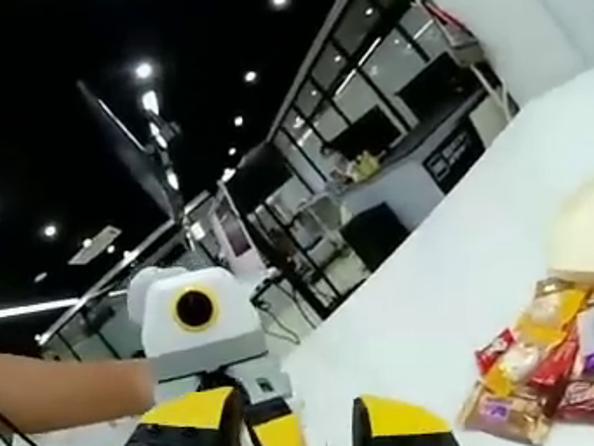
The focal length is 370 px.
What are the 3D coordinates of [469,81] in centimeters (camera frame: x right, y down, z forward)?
(144.8, -119.3, 269.0)

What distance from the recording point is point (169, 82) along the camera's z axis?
12.009 ft

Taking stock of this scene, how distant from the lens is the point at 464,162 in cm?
227.5

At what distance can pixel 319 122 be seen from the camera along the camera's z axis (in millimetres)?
5420

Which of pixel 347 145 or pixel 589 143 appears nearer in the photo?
pixel 589 143

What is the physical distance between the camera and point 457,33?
7.262 ft

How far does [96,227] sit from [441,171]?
15.575 feet

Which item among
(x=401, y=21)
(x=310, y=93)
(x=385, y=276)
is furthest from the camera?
(x=310, y=93)

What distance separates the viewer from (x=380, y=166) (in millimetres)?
2811

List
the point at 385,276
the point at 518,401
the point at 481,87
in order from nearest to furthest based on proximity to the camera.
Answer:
1. the point at 518,401
2. the point at 385,276
3. the point at 481,87

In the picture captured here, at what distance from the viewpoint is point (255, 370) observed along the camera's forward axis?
0.212 metres

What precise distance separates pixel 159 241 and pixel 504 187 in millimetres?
5112

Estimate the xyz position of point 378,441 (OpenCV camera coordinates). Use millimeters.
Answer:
(20, 53, 77)

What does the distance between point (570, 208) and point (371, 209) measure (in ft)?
8.156

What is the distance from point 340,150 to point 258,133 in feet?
10.504

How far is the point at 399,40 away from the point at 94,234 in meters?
4.861

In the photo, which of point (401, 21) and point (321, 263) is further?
point (321, 263)

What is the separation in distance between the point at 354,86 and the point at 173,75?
2.323 meters

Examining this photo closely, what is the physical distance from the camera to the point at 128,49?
2785mm

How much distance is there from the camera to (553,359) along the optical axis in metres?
0.225

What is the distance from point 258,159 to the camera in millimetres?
2992

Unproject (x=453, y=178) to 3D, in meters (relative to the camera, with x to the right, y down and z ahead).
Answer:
(1.024, -0.292, 2.245)

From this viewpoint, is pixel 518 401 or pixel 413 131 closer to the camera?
pixel 518 401
